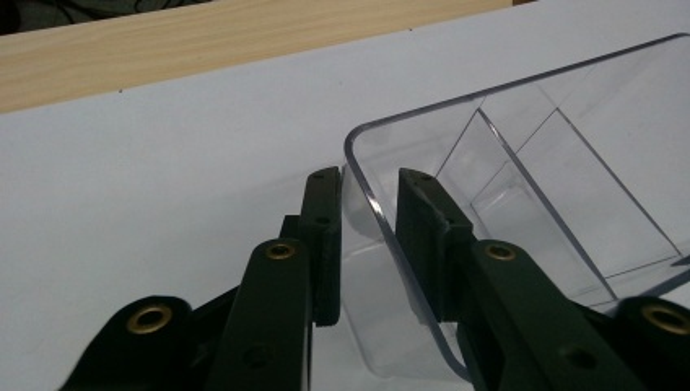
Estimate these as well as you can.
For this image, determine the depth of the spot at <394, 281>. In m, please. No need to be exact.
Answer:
0.17
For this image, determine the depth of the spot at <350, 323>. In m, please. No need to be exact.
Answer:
0.16
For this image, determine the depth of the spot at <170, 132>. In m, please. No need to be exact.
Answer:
0.20
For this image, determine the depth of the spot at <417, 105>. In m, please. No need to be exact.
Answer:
0.22
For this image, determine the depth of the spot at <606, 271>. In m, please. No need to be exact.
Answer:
0.18
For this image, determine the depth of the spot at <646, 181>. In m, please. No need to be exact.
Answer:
0.21
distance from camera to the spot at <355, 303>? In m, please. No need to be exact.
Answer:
0.17
